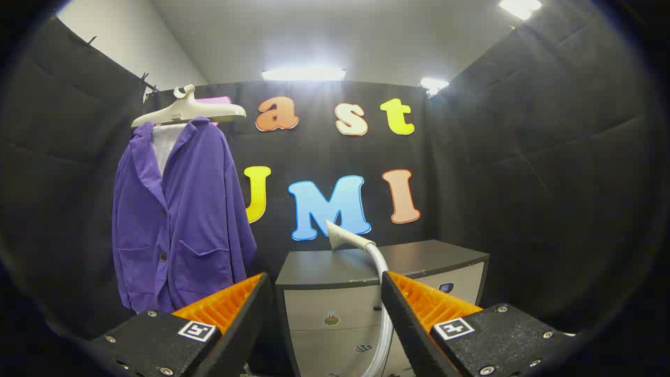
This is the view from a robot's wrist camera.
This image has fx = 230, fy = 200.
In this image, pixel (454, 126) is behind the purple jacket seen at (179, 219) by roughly 70 cm.
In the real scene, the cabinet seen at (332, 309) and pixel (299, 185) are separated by 70 cm, point to point.
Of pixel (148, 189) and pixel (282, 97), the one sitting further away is pixel (282, 97).
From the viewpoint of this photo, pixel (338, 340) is 41 cm away.
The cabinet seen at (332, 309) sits 41 cm from the camera.
